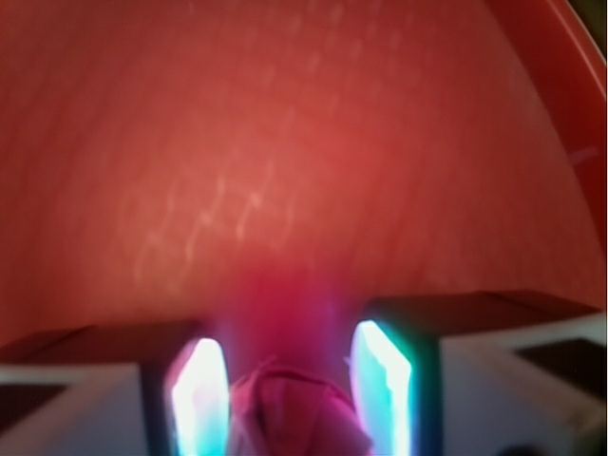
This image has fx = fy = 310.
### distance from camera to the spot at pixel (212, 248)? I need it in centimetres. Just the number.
7.1

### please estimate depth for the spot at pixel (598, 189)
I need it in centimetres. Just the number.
7.9

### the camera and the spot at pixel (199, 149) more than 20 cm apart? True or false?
False.

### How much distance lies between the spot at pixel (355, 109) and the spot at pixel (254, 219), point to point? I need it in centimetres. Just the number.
3.7

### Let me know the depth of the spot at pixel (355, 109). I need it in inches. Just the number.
3.0

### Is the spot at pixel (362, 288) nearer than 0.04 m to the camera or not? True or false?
False.

